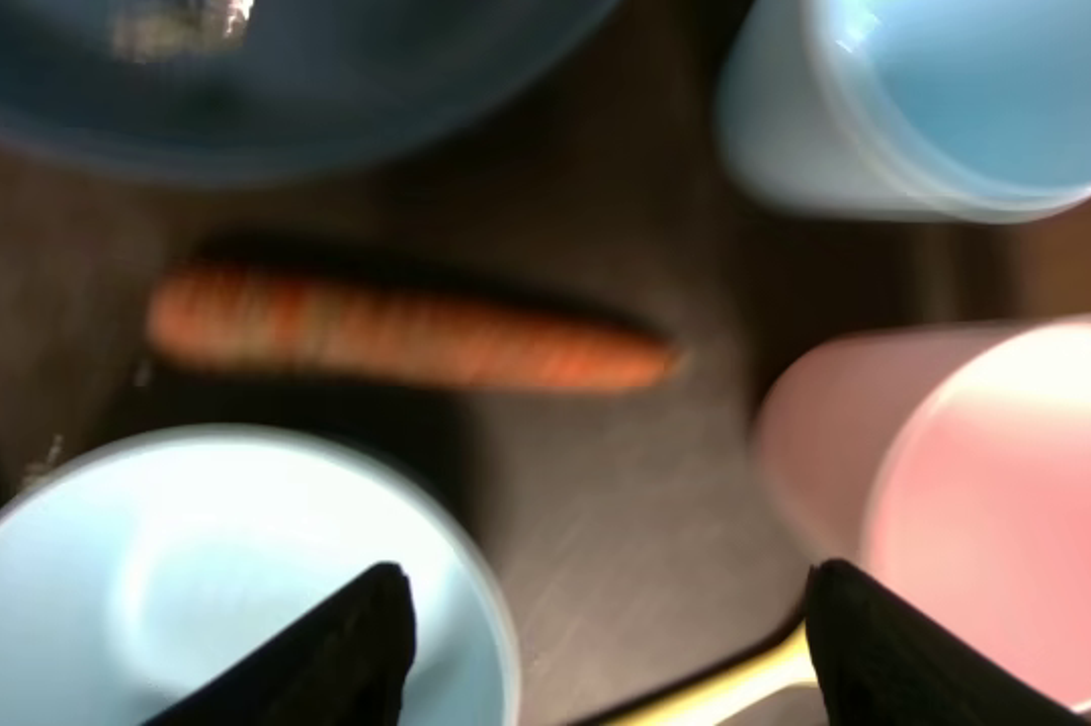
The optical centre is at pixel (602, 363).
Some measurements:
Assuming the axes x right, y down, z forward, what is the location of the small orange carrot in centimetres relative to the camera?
[-8.4, -1.0, 15.1]

